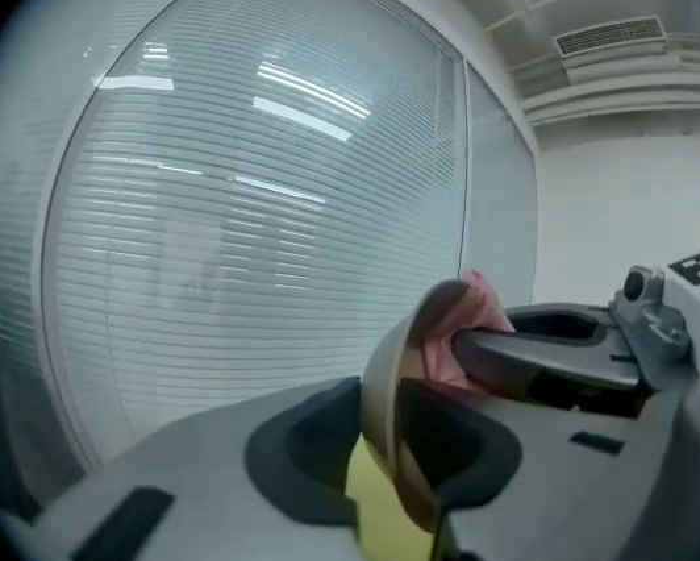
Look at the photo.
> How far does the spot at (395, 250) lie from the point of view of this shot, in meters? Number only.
0.508
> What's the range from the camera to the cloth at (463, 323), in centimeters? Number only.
10.3
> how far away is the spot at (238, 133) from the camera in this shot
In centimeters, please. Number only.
31.8
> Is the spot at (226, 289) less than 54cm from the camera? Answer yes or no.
Yes
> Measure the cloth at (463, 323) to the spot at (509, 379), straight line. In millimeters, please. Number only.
41
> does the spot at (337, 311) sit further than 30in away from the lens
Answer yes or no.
No
